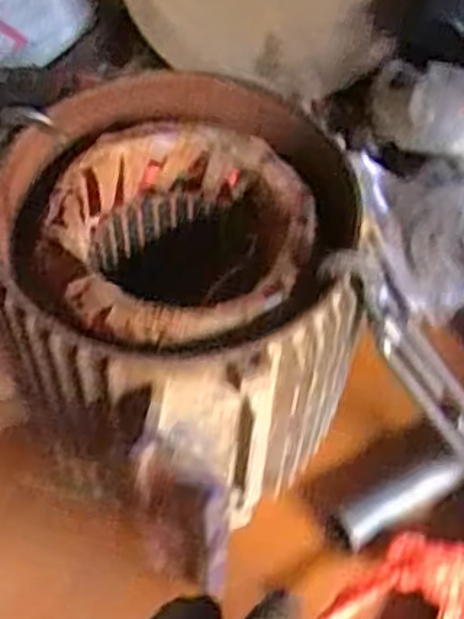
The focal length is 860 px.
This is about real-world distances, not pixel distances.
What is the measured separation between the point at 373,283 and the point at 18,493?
1.108 feet

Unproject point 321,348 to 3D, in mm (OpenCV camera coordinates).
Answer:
(52, 23, 497)

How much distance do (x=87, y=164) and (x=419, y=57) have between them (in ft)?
1.308

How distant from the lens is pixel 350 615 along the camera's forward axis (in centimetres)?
58.0

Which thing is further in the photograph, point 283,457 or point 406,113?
point 406,113

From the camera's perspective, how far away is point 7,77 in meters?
0.815

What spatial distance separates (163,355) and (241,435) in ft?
0.335

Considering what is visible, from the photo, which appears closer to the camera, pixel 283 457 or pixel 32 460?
pixel 283 457

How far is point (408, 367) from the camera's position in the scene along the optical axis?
53.8 centimetres

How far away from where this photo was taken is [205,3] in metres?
0.878

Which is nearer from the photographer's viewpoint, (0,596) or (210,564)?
(210,564)

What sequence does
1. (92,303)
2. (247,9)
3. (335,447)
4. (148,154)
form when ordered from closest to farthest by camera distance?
1. (92,303)
2. (148,154)
3. (335,447)
4. (247,9)

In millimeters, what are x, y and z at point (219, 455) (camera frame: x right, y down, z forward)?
(-8, 93, 551)

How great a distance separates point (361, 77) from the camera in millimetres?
852

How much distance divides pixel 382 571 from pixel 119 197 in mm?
321

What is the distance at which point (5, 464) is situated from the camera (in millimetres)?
681

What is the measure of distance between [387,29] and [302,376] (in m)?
0.455

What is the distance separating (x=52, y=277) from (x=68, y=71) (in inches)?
13.75

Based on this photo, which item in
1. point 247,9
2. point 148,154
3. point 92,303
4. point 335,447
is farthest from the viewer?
point 247,9

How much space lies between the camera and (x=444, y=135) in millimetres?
737

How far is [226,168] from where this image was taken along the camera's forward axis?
590mm

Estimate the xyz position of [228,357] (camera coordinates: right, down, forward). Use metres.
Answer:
(-0.002, 0.025, 0.461)

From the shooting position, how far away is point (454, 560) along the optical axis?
1.963ft
